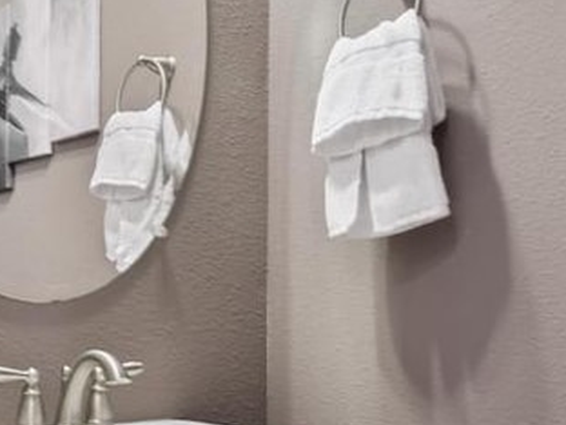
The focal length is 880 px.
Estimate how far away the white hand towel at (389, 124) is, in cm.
125.2
